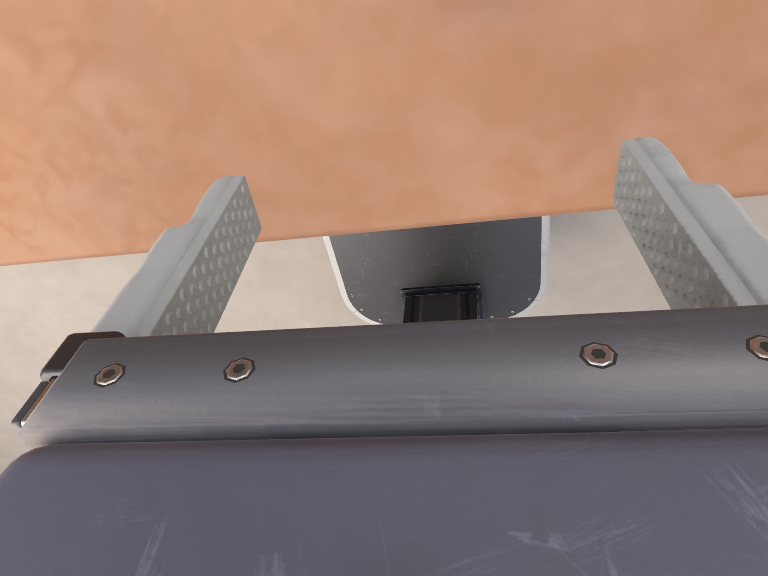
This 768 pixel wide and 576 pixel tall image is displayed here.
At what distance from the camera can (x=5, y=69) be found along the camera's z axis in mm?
310

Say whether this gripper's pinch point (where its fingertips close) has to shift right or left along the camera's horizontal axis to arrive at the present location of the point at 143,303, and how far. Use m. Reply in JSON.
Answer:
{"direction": "left", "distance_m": 0.066}

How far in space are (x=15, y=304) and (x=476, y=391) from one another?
2129mm

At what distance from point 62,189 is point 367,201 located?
216 millimetres

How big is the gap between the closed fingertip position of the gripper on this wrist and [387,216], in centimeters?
19.3

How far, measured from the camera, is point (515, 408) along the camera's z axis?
0.212ft

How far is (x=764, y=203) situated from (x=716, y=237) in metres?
1.428

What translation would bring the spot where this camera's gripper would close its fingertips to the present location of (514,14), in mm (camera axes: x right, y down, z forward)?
(53, -107, 102)

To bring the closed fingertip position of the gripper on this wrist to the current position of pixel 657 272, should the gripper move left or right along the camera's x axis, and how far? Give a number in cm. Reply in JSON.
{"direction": "right", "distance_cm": 5.3}

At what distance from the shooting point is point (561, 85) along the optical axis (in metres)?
0.283

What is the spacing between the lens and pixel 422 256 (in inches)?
44.69

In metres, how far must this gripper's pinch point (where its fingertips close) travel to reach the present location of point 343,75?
0.162

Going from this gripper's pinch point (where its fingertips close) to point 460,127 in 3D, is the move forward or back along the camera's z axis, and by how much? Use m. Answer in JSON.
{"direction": "forward", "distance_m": 0.145}

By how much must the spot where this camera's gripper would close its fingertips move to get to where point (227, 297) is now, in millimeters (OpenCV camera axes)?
(-57, 34, -16)

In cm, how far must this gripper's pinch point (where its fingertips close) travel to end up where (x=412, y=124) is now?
16.0

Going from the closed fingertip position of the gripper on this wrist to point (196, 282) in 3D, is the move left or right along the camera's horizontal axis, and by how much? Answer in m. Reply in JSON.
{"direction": "left", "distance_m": 0.059}

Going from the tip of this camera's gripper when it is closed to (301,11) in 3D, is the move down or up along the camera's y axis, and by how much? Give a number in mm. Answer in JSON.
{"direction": "up", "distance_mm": 113}

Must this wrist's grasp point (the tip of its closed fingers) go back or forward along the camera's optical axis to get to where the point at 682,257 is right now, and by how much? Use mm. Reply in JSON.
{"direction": "back", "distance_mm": 48}

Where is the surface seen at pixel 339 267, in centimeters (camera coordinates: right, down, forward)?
(-10.1, -4.7, 118.1)

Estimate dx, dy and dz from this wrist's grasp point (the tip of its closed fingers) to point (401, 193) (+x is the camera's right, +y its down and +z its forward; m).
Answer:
(-0.002, -0.031, 0.179)
